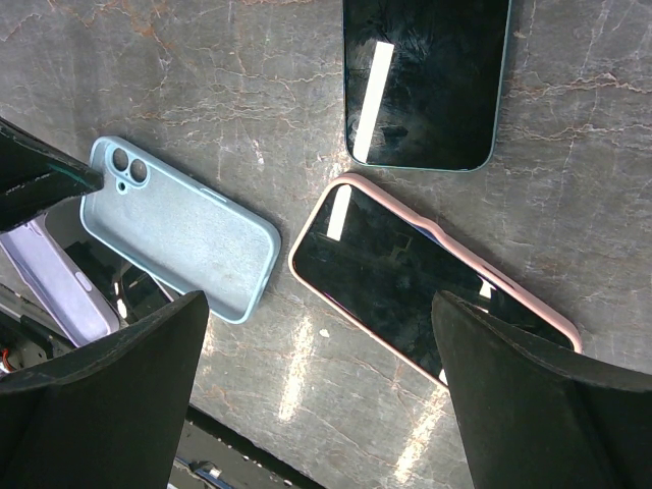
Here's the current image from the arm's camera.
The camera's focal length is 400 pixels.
> Which way should the end effector shift to line up with the pink-cased phone at (503, 282), left or right?
right
> fingertips to the pink-cased phone at (503, 282), forward component along the gripper's axis only in inches? No need to be exact.
1 inch
> Are my fingertips within 10 inches of the dark phone at (424, 58)? True or false?
true
